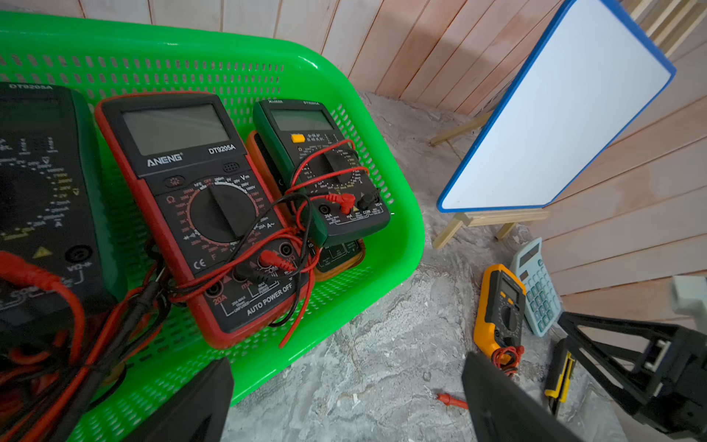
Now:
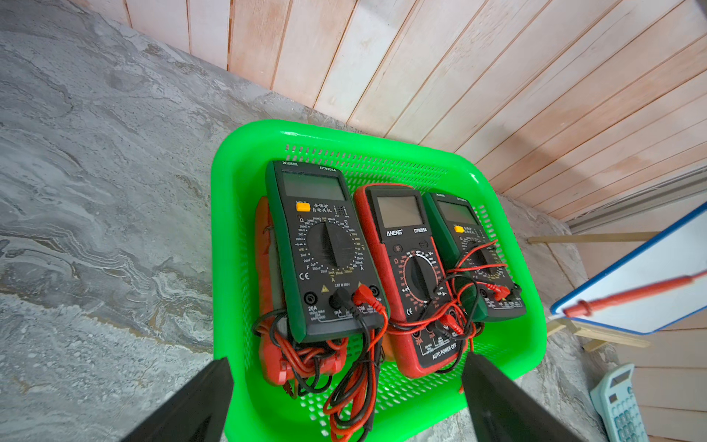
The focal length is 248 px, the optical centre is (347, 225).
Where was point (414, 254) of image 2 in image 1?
[211, 184]
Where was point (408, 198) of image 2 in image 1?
[199, 108]
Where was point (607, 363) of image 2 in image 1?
[521, 244]
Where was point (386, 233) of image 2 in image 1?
[145, 163]
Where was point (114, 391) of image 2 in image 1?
out of view
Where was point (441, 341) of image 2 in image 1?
[264, 288]
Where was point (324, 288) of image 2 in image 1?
out of view
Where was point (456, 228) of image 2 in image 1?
[294, 137]
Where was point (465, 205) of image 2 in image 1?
[319, 110]
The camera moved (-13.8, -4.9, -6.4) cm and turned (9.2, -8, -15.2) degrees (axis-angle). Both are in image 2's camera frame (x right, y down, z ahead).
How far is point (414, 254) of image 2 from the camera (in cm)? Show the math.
Match in image 1: (211, 184)
Lens distortion: small
With the camera's turn undone = (211, 184) rotated by (-9.2, 8, 15.2) degrees = (264, 198)
Parallax in x = 264 - 414 = -150 px
Pixels from centre = 264 - 347 = -83 px
Depth = (focal length * move right - pixels from centre * move ahead) / parallax = (248 * (-13.8) - (-83) * (-6.4)) / (-150) = (-3422.4 - 531.2) / (-150) = -3953.6 / (-150) = 26.4 cm
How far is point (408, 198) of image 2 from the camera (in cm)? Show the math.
Match in image 1: (199, 108)
Lens distortion: small, but non-square pixels can throw off triangulation
Depth ≈ 28.8 cm
